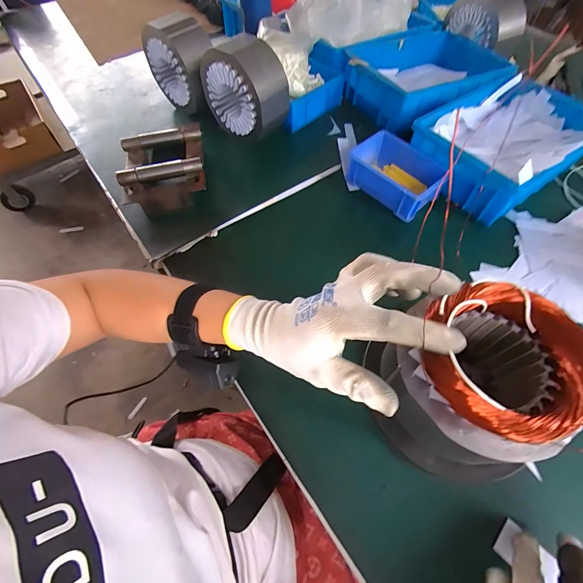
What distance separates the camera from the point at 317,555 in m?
0.400

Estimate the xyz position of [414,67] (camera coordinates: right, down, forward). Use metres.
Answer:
(0.270, -0.494, 0.691)

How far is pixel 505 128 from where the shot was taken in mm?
568

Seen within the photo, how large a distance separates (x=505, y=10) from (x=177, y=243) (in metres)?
0.775

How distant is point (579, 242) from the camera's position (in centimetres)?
47.4

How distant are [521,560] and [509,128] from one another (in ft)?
2.071

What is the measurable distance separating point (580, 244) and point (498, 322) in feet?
1.048

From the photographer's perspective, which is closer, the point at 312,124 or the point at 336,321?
the point at 336,321

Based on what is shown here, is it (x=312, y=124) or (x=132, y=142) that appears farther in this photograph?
(x=312, y=124)

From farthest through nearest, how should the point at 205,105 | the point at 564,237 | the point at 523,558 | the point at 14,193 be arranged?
the point at 14,193, the point at 205,105, the point at 564,237, the point at 523,558

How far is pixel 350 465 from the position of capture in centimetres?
33.6

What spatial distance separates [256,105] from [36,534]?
1.868ft

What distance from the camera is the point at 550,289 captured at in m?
0.433

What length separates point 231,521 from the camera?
0.330m

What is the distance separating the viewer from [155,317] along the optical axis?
313 millimetres

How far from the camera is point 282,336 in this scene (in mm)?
245

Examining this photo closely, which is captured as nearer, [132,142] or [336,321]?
[336,321]

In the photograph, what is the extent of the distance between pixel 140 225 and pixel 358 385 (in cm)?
43.9

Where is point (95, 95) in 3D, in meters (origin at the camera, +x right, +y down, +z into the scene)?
(-0.464, -0.464, 0.744)

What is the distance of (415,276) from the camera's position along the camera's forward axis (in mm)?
215

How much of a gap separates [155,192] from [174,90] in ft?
0.930

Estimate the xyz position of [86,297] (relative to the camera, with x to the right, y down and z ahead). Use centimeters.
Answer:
(-20.6, 0.6, 31.4)

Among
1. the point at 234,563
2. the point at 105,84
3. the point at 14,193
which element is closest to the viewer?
the point at 234,563
